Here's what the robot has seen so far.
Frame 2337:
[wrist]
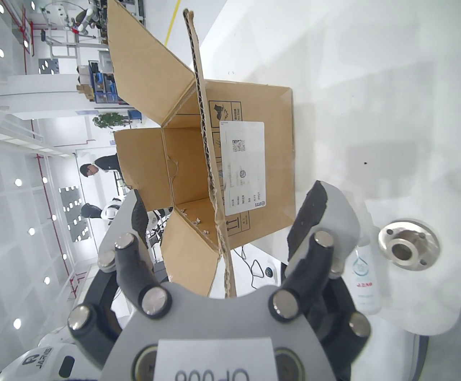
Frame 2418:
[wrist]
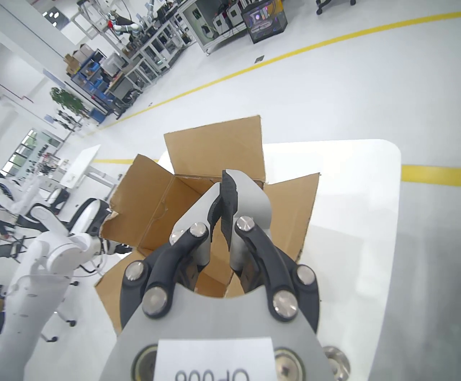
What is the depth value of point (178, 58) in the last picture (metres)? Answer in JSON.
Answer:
{"estimate_m": 4.55}
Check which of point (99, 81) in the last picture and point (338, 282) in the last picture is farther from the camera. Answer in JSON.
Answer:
{"estimate": "point (99, 81) in the last picture"}
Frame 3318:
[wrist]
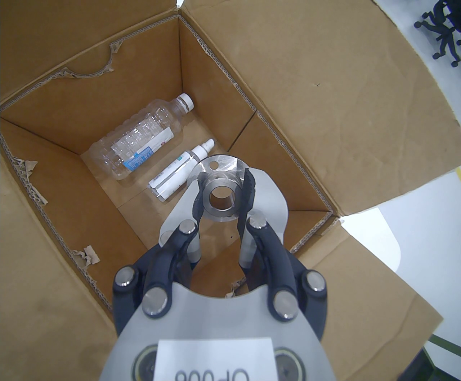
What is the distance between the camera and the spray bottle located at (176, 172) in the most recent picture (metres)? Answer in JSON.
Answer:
{"estimate_m": 0.29}
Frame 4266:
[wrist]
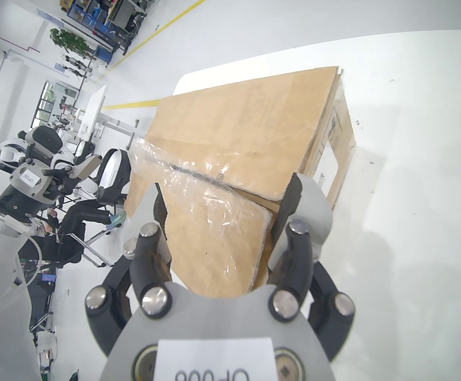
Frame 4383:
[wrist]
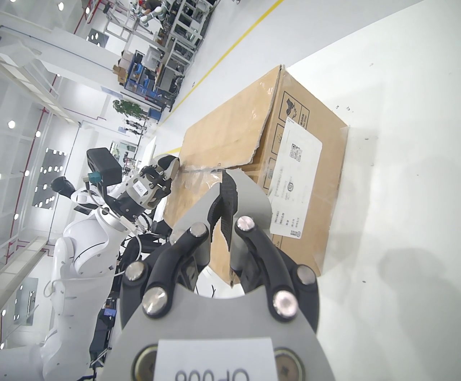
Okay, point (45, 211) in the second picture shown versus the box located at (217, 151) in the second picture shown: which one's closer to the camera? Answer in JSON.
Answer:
{"estimate": "box located at (217, 151) in the second picture shown"}
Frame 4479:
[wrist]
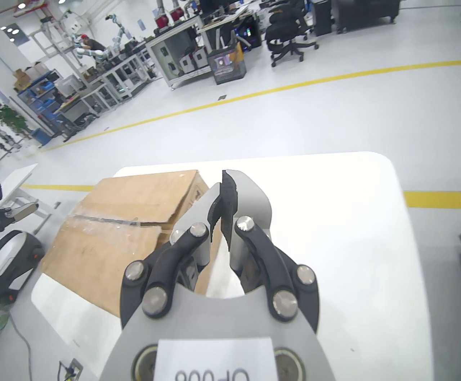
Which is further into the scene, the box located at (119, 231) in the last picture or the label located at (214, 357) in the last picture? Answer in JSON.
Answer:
{"estimate": "box"}
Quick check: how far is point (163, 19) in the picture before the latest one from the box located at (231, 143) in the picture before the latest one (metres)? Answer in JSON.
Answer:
{"estimate_m": 5.71}
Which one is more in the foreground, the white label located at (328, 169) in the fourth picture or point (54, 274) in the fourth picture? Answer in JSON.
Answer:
{"estimate": "white label located at (328, 169) in the fourth picture"}
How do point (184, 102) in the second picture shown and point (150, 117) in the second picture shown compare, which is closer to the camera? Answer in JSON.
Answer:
{"estimate": "point (184, 102) in the second picture shown"}
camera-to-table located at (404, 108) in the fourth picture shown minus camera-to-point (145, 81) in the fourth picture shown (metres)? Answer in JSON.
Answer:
{"estimate_m": -2.49}
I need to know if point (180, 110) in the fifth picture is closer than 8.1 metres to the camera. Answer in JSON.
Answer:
{"estimate": true}
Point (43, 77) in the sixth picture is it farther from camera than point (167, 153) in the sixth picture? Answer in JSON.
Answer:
{"estimate": true}
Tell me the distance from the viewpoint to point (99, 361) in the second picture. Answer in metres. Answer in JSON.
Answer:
{"estimate_m": 1.29}
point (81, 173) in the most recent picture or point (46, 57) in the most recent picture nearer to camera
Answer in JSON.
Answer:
{"estimate": "point (81, 173) in the most recent picture"}
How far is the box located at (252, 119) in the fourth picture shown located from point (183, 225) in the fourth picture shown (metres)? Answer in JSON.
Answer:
{"estimate_m": 0.14}
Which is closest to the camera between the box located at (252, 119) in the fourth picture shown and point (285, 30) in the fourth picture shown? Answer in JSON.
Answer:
{"estimate": "box located at (252, 119) in the fourth picture shown"}
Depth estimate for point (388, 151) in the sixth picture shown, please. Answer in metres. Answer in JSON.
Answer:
{"estimate_m": 1.01}
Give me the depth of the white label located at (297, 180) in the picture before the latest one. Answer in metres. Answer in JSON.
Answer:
{"estimate_m": 0.20}
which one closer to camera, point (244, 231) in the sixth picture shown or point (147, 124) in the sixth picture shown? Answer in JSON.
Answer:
{"estimate": "point (244, 231) in the sixth picture shown"}
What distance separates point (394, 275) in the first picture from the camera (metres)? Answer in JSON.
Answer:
{"estimate_m": 0.19}
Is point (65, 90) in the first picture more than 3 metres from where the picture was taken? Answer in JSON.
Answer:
{"estimate": true}
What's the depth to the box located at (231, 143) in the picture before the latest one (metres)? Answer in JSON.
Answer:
{"estimate_m": 0.21}
